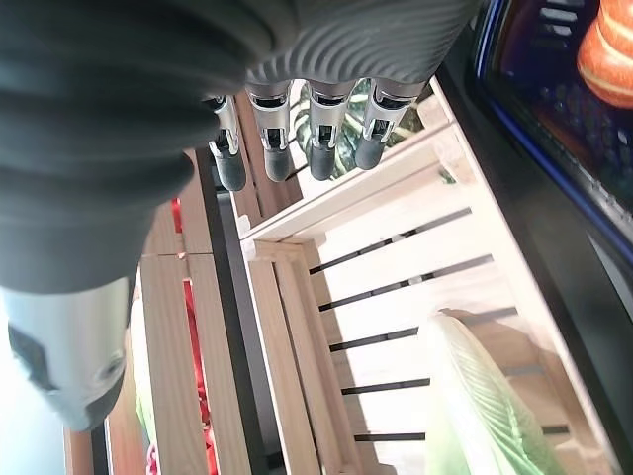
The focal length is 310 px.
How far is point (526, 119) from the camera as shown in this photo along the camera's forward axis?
43.6cm

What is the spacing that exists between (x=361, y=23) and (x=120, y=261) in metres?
0.076

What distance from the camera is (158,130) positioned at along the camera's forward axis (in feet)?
0.190

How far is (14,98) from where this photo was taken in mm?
45

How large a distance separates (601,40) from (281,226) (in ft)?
1.627

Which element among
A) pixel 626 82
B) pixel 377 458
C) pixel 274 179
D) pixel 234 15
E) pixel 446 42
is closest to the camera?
pixel 234 15

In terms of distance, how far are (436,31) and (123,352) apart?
115 mm

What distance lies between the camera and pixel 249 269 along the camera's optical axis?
0.576m

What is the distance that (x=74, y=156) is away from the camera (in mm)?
51

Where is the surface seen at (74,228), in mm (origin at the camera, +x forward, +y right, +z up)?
(60, -42, 5)

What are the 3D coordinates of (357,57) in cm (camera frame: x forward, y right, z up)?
(8.4, 1.5, 5.1)

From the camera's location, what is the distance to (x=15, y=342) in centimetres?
7.1

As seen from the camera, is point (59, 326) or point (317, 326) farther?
point (317, 326)

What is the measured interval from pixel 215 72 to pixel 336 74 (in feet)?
0.143

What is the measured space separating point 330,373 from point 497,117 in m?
0.512

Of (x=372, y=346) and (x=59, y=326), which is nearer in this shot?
(x=59, y=326)

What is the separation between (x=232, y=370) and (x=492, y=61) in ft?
2.069

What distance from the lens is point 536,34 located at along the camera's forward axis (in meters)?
0.448

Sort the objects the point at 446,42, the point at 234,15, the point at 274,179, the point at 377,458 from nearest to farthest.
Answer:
the point at 234,15 < the point at 446,42 < the point at 274,179 < the point at 377,458

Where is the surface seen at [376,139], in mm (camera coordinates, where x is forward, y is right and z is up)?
(168, 40, 60)

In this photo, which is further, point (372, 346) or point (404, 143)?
point (372, 346)

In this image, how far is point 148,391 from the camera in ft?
1.523

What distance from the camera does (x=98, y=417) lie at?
0.085 metres
